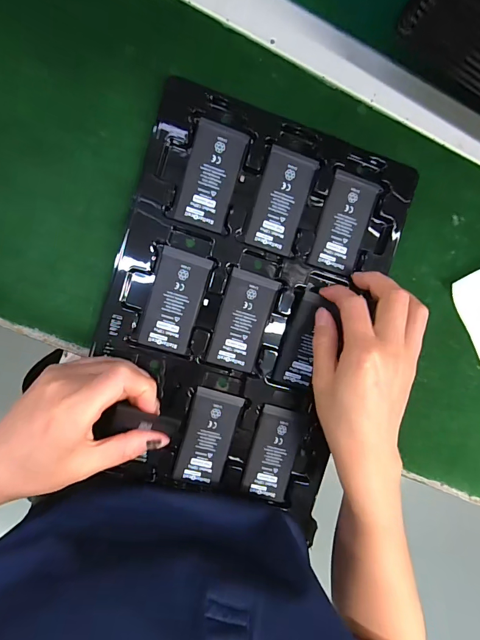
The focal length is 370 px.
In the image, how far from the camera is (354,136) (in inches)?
12.80

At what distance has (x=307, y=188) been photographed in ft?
1.052

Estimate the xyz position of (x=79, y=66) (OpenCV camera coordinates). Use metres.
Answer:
(-0.126, -0.199, 0.290)

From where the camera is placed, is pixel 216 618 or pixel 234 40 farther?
pixel 234 40

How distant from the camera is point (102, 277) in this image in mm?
310

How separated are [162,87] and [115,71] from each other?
0.123 ft

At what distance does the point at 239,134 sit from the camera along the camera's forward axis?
309 millimetres

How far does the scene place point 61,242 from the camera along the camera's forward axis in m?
0.304

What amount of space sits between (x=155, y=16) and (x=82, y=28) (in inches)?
2.25

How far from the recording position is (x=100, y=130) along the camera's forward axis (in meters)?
0.298

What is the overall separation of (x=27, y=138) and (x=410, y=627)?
0.528 m

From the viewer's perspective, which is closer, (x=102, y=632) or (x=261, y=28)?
(x=102, y=632)

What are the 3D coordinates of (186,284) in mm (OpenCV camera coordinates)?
(-46, -30, 315)

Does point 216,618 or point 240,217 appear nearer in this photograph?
point 216,618

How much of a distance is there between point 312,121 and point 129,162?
0.522 ft

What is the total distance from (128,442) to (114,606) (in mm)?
92

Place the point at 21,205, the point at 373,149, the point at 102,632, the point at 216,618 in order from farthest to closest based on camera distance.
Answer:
the point at 373,149
the point at 21,205
the point at 216,618
the point at 102,632

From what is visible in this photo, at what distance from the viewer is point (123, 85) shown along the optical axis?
295mm

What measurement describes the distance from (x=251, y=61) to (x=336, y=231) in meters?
0.156

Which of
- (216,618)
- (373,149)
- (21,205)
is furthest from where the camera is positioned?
(373,149)

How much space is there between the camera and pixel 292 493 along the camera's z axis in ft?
1.116

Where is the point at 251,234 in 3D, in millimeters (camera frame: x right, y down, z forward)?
(10, -73, 319)

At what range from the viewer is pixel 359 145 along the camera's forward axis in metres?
0.326
